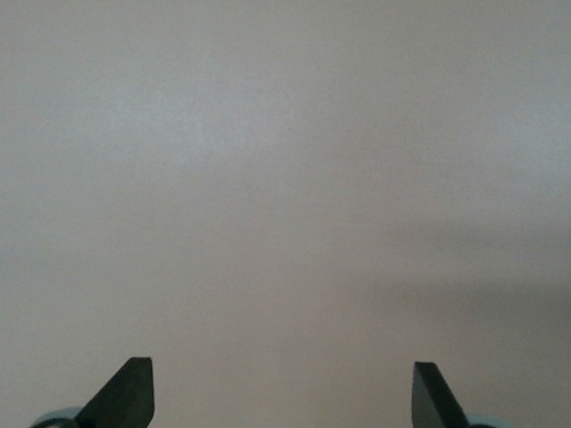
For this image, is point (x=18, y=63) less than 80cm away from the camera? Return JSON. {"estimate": true}
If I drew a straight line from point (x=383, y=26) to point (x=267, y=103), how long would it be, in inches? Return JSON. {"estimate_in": 7.4}
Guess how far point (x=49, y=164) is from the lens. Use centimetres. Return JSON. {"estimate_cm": 65.1}
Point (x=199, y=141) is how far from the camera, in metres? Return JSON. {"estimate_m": 0.627}
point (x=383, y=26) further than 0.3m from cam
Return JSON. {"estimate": true}
